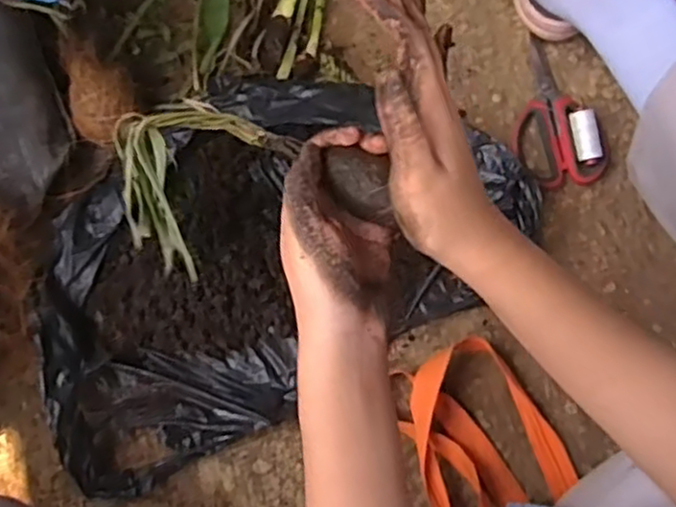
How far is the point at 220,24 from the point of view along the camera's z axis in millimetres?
767

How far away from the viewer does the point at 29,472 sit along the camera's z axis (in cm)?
67.9

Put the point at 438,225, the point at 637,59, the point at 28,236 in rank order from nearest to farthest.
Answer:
the point at 438,225 < the point at 637,59 < the point at 28,236

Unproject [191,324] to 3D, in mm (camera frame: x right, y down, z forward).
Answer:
(-141, 68, 689)

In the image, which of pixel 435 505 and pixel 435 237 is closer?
pixel 435 237

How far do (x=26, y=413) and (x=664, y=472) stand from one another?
0.56 meters

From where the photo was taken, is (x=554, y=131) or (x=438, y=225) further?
(x=554, y=131)

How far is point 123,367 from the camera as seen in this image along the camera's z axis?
670 mm

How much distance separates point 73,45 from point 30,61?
0.142 feet

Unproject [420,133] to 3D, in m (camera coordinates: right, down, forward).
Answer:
(0.039, -0.057, 0.334)

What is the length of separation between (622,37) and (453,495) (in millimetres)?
455

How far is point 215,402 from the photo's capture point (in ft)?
2.19

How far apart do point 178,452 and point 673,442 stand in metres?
0.44

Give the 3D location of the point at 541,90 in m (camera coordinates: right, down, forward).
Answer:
(0.218, -0.174, 0.748)

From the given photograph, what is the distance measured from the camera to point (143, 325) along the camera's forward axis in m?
0.69

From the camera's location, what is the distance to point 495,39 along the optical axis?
758 mm

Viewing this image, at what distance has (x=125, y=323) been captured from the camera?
0.69 metres

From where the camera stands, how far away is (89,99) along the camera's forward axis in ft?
2.25

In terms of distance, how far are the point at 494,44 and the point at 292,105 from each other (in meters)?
0.23

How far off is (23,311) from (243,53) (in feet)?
1.10

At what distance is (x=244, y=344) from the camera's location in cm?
69.7

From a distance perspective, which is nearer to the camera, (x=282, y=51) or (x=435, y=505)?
(x=435, y=505)

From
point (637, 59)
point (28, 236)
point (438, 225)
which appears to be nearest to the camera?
point (438, 225)
